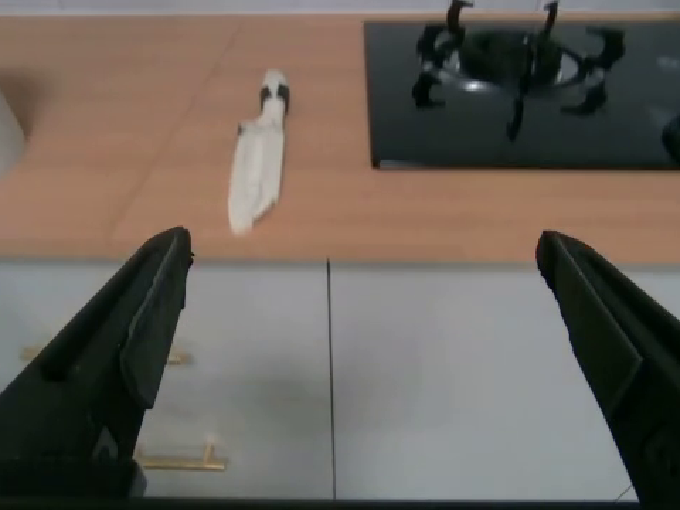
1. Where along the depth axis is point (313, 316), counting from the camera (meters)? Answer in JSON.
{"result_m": 0.446}
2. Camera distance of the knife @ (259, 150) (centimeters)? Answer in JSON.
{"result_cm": 38.9}
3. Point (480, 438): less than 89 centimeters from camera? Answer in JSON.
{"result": true}
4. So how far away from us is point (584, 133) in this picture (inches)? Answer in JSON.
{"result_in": 17.4}
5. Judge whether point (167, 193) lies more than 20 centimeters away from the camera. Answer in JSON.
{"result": true}
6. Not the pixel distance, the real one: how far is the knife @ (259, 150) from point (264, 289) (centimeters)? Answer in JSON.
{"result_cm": 12.0}
